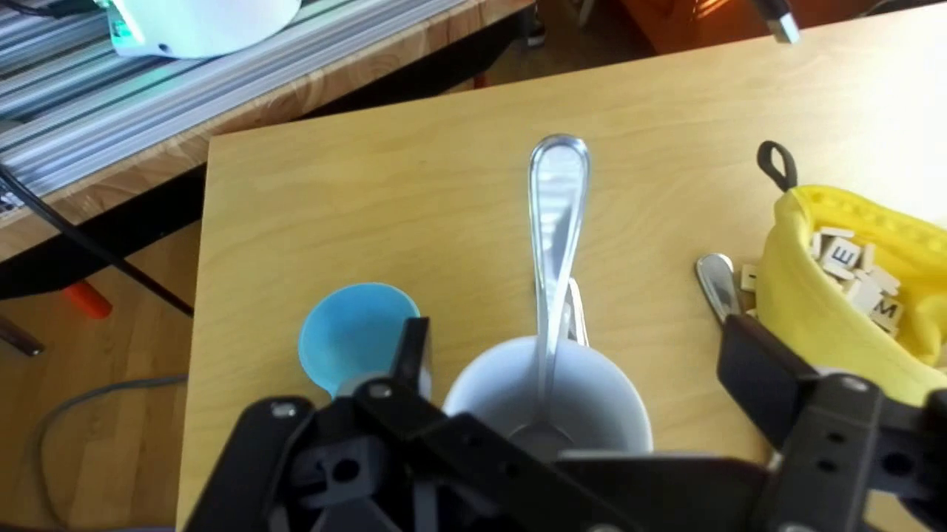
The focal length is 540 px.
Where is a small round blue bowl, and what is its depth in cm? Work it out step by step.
Location: (353, 326)
Edges: (300, 360), (416, 305)
Apparent span = √((416 − 300)² + (360 − 305)²) = 128 px
True span ≈ 7.2 cm
Distance = focal length × true span ÷ apparent span = 540 × 7.2 ÷ 128 = 30.4 cm
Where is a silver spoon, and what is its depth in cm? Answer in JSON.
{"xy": [560, 154], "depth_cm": 18.8}
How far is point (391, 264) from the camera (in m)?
0.37
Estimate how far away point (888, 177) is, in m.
0.40
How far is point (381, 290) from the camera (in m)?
0.33
